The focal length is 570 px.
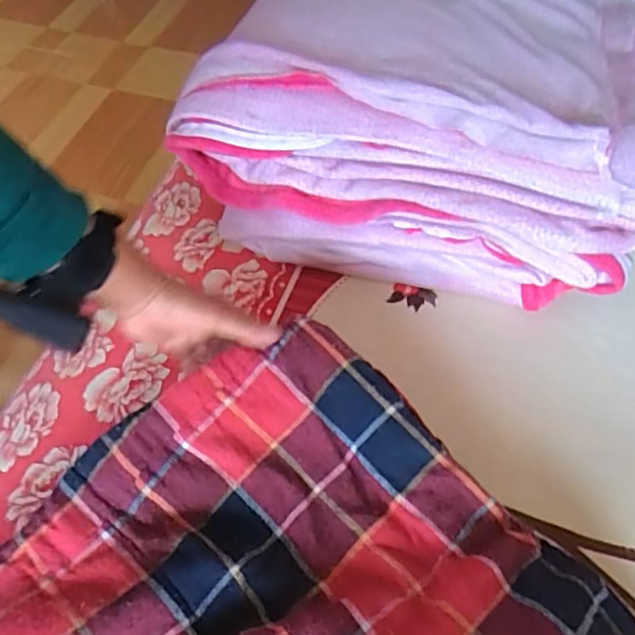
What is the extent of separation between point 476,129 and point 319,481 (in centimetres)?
31.4

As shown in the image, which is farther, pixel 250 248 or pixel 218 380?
pixel 250 248

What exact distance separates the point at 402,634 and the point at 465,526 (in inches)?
3.75

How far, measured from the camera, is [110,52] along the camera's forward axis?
1.468 meters

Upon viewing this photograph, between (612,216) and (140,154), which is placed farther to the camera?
(140,154)

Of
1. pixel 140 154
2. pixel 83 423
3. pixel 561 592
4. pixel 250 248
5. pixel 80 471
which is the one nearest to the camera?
pixel 561 592

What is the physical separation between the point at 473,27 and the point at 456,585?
473mm

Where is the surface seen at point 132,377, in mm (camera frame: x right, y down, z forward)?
(-181, 58, 565)

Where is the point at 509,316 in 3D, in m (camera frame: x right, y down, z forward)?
(0.205, -0.002, 0.607)

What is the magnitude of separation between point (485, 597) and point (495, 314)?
0.302 m

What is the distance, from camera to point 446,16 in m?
0.542

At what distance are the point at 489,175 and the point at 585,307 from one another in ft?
0.705

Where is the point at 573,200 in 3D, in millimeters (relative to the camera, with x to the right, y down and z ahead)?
(218, -100, 480)

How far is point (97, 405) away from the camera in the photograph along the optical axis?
55.5 centimetres

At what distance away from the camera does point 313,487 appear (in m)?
0.458

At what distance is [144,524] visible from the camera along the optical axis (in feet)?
1.458

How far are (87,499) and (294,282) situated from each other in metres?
0.294

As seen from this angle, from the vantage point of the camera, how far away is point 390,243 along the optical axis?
580mm

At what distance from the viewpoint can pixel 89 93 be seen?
154.8cm

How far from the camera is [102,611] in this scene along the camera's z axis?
0.400m

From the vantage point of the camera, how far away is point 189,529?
17.49 inches

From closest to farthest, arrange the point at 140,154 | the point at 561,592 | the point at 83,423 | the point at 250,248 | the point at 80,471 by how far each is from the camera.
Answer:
1. the point at 561,592
2. the point at 80,471
3. the point at 83,423
4. the point at 250,248
5. the point at 140,154

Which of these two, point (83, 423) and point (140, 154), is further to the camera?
point (140, 154)
